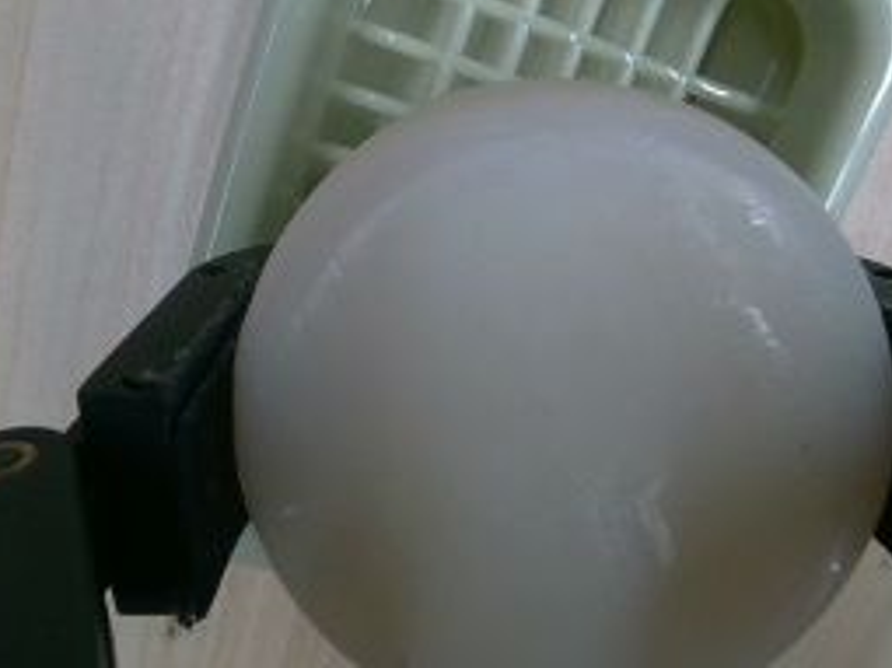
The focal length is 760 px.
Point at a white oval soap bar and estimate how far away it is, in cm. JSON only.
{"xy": [568, 375], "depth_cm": 6.8}
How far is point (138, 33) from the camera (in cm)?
13.2
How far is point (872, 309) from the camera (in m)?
0.073
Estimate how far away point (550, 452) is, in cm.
6.9
